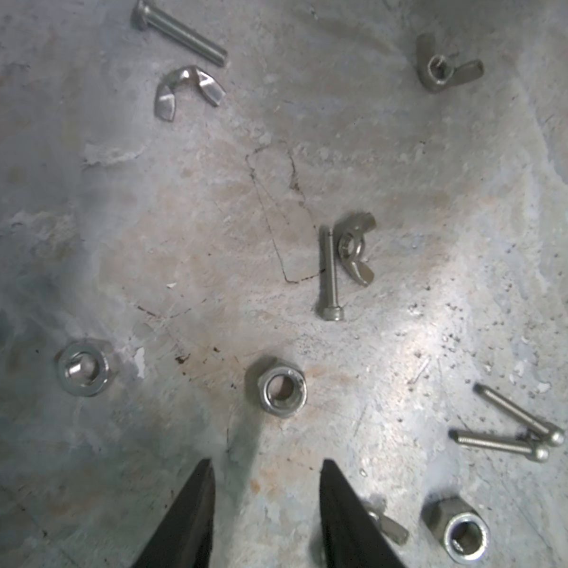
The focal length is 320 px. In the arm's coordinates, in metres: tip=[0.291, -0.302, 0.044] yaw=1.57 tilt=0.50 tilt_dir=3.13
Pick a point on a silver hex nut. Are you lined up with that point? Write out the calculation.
Silver hex nut: pixel (281, 387)
Where the gripper would land: (269, 417)
Error right in the picture ≈ 0.005 m
Error up in the picture ≈ 0.012 m
Picture right, in the arm's axes = (cos(yaw), sin(yaw)) = (cos(1.57), sin(1.57)) = (0.001, 1.000)
Picture up, in the arm's axes = (-sin(yaw), cos(yaw)) = (-1.000, 0.001)
Move = error right * picture right + error up * picture up = 0.005 * (0.001, 1.000) + 0.012 * (-1.000, 0.001) = (-0.012, 0.005) m
Target = tip + move = (0.291, -0.302) + (-0.012, 0.005) = (0.279, -0.297) m
Distance to move = sqrt((-0.012)^2 + 0.005^2) = 0.013 m
Lined up (within 0.02 m)? 0.013 < 0.02, so yes
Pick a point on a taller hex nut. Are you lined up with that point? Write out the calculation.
Taller hex nut: pixel (460, 534)
Where the gripper would land: (269, 417)
Error right in the picture ≈ 0.079 m
Error up in the picture ≈ -0.045 m
Picture right, in the arm's axes = (cos(yaw), sin(yaw)) = (cos(1.57), sin(1.57)) = (0.001, 1.000)
Picture up, in the arm's axes = (-sin(yaw), cos(yaw)) = (-1.000, 0.001)
Move = error right * picture right + error up * picture up = 0.079 * (0.001, 1.000) + (-0.045) * (-1.000, 0.001) = (0.045, 0.079) m
Target = tip + move = (0.291, -0.302) + (0.045, 0.079) = (0.336, -0.223) m
Distance to move = sqrt(0.045^2 + 0.079^2) = 0.091 m
Lined up (within 0.02 m)? 0.091 >= 0.02, so no
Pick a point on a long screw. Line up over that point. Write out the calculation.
Long screw: pixel (179, 35)
Where the gripper would land: (269, 417)
Error right in the picture ≈ -0.036 m
Error up in the picture ≈ 0.146 m
Picture right, in the arm's axes = (cos(yaw), sin(yaw)) = (cos(1.57), sin(1.57)) = (0.001, 1.000)
Picture up, in the arm's axes = (-sin(yaw), cos(yaw)) = (-1.000, 0.001)
Move = error right * picture right + error up * picture up = -0.036 * (0.001, 1.000) + 0.146 * (-1.000, 0.001) = (-0.146, -0.036) m
Target = tip + move = (0.291, -0.302) + (-0.146, -0.036) = (0.145, -0.338) m
Distance to move = sqrt((-0.146)^2 + (-0.036)^2) = 0.150 m
Lined up already (within 0.02 m)? 0.150 >= 0.02, so no
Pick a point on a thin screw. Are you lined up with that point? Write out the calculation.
Thin screw: pixel (330, 272)
Where the gripper would land: (269, 417)
Error right in the picture ≈ 0.025 m
Error up in the picture ≈ 0.057 m
Picture right, in the arm's axes = (cos(yaw), sin(yaw)) = (cos(1.57), sin(1.57)) = (0.001, 1.000)
Picture up, in the arm's axes = (-sin(yaw), cos(yaw)) = (-1.000, 0.001)
Move = error right * picture right + error up * picture up = 0.025 * (0.001, 1.000) + 0.057 * (-1.000, 0.001) = (-0.057, 0.025) m
Target = tip + move = (0.291, -0.302) + (-0.057, 0.025) = (0.234, -0.277) m
Distance to move = sqrt((-0.057)^2 + 0.025^2) = 0.062 m
Lined up (within 0.02 m)? 0.062 >= 0.02, so no
